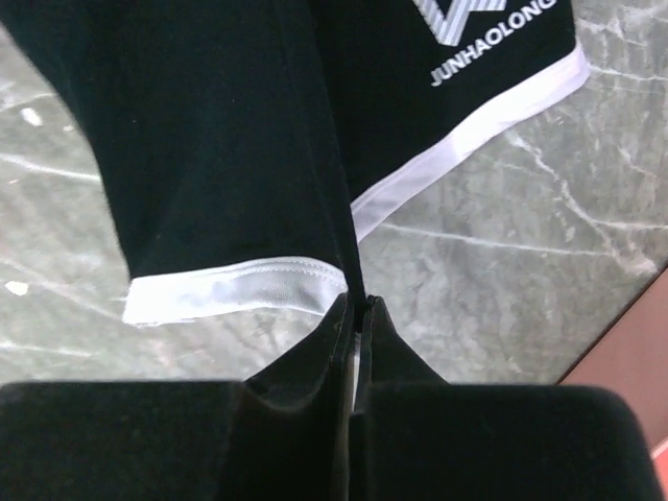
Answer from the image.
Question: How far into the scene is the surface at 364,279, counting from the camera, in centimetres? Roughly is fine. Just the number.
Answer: 26

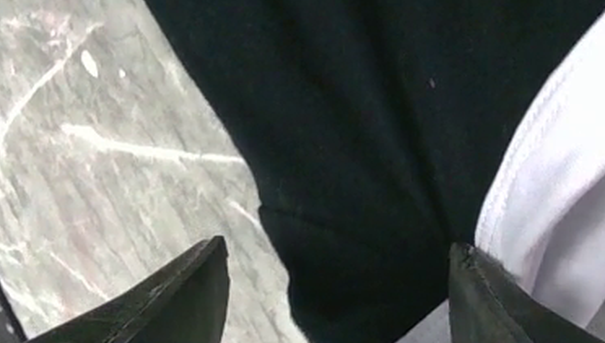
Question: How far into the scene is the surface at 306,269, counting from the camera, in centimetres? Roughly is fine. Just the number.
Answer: 17

